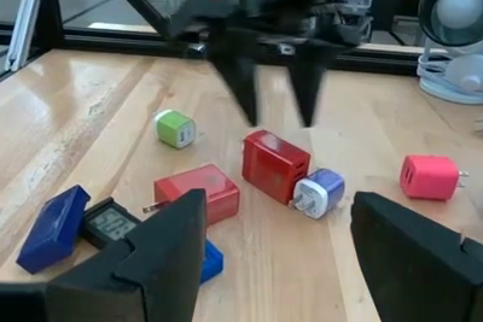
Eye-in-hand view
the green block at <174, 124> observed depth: 41 cm
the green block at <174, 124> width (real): 4 cm
